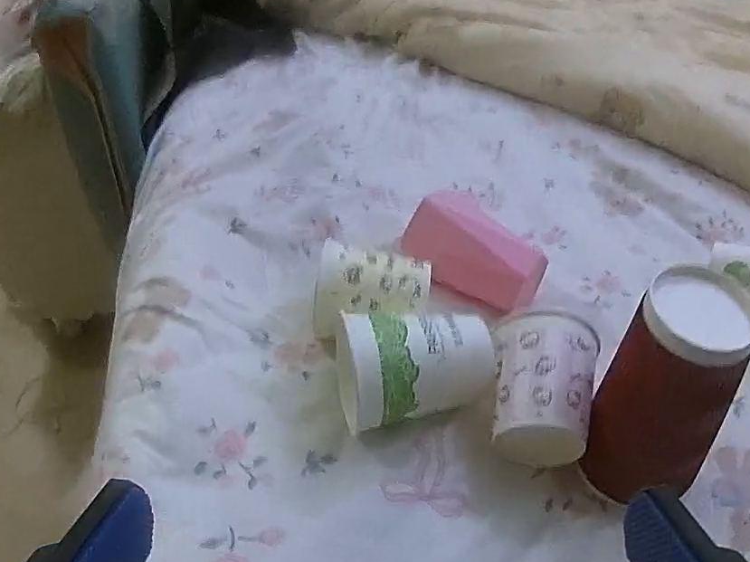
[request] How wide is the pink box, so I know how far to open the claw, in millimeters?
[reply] 58 mm
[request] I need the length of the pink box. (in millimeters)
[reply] 105 mm
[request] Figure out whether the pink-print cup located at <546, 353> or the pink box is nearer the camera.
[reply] the pink-print cup
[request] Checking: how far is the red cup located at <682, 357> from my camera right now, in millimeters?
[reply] 218 mm
